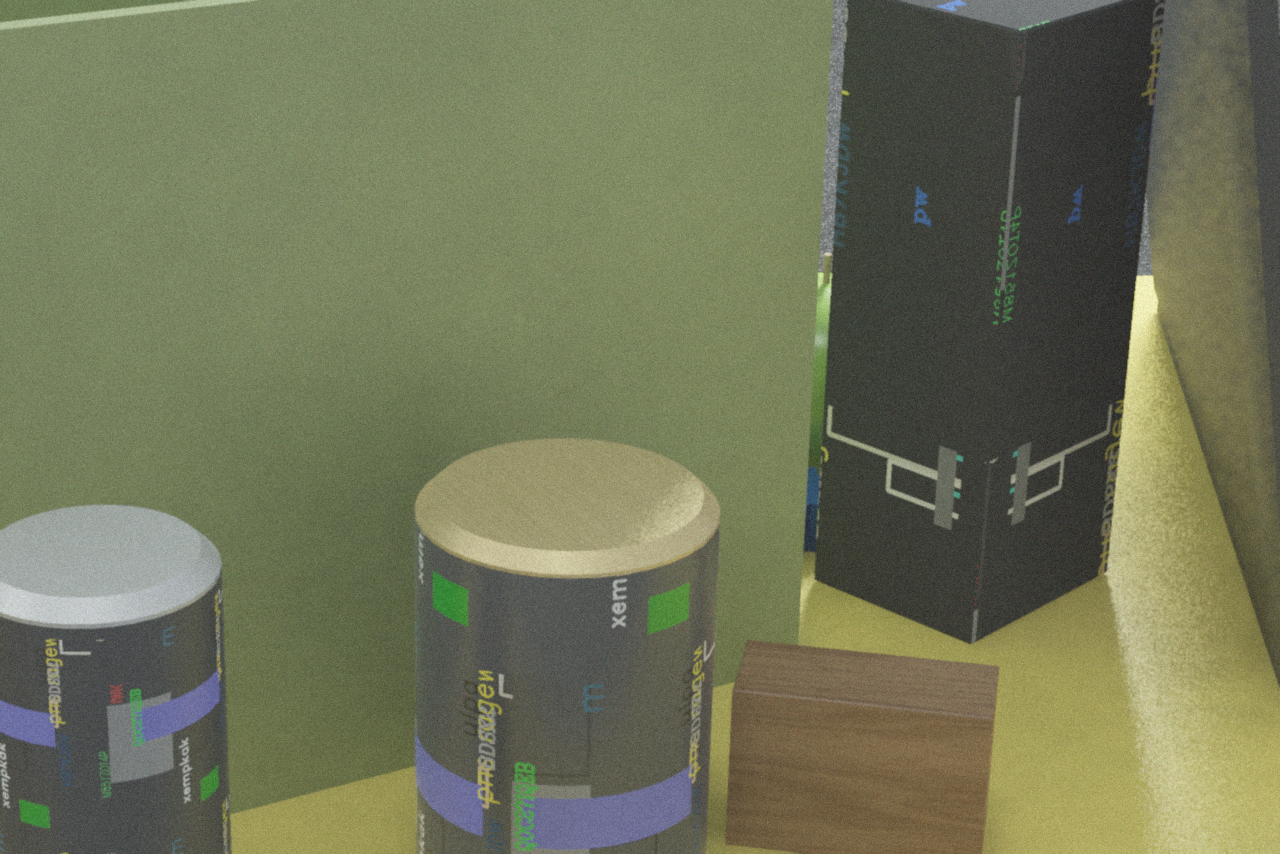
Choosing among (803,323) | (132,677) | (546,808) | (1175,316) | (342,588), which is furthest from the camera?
(1175,316)

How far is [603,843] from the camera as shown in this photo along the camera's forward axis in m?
0.679

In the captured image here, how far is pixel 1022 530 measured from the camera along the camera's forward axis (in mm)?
854

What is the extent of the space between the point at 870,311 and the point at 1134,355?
26.4 centimetres

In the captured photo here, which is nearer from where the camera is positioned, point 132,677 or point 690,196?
point 132,677

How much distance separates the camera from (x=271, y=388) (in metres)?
0.711

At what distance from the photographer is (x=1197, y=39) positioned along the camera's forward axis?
85.7 centimetres

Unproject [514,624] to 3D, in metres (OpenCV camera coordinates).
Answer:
(-0.029, 0.046, 0.655)

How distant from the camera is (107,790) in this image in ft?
1.912

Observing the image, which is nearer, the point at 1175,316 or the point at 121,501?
the point at 121,501

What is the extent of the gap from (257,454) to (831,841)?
7.09 inches

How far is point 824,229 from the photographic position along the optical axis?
13.277 feet

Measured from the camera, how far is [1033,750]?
79.4cm

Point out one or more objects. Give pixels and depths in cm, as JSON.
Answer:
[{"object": "block", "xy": [859, 752], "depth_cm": 72.5}]

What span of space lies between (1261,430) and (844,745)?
0.551 feet

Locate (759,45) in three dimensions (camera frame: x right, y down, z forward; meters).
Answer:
(0.032, -0.102, 0.751)

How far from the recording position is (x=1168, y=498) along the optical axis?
3.136 feet

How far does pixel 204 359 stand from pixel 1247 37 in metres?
0.282
